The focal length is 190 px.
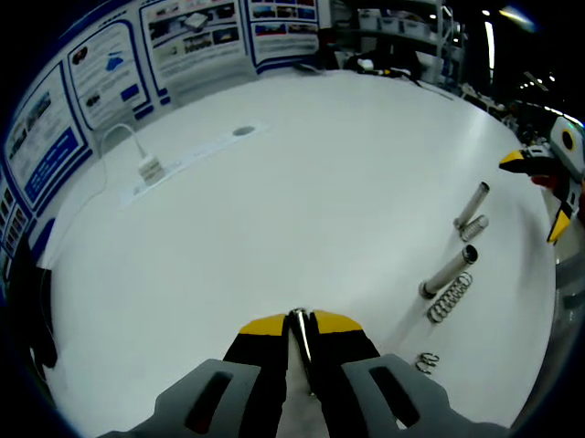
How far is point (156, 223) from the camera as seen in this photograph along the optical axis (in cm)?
18.5

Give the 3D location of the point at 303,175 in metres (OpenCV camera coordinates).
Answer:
(0.008, -0.053, 0.211)

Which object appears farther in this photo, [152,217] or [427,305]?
[152,217]

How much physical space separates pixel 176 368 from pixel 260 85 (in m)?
0.853

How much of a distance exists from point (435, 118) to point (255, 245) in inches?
21.35

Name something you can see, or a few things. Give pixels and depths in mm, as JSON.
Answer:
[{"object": "pin", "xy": [303, 352], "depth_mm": 100}]

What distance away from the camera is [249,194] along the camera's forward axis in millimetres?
198

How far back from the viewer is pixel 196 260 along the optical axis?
15.2 cm

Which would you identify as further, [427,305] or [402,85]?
[402,85]

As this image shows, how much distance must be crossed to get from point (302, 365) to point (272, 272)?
0.235ft

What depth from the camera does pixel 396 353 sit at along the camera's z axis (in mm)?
95

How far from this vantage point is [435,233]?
0.150 metres

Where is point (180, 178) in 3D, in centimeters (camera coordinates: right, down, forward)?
(-16.2, -6.4, 23.5)

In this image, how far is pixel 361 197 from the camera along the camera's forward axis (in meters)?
0.184

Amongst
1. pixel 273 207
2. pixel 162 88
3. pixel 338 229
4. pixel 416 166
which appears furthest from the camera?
pixel 162 88

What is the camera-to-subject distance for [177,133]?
0.368 metres

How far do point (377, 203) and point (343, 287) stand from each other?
0.092m

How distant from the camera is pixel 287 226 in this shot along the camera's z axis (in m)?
0.168
